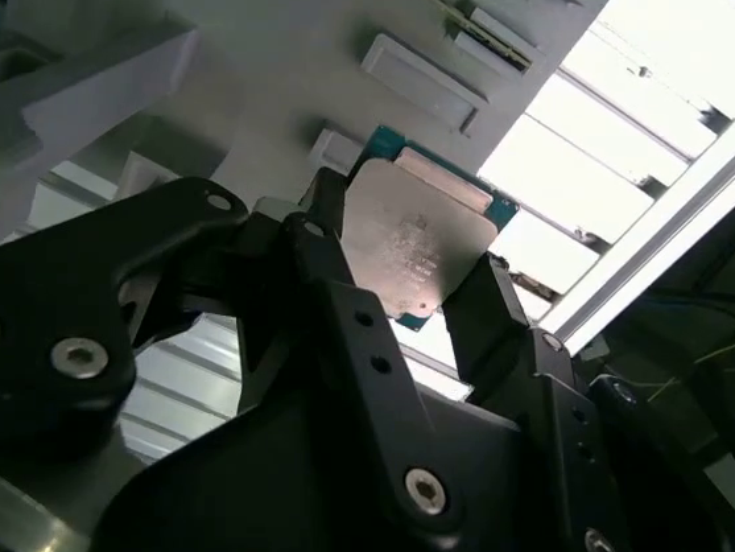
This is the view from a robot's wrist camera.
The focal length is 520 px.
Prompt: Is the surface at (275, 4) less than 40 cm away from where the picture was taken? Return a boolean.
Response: true

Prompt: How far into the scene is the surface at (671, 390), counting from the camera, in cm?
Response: about 140.5 cm

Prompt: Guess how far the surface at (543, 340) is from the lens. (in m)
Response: about 0.119 m

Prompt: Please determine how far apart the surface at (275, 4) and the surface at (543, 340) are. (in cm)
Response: about 18.0 cm

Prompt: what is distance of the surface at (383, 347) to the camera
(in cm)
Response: about 8.1 cm

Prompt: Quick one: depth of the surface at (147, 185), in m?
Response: about 0.230 m

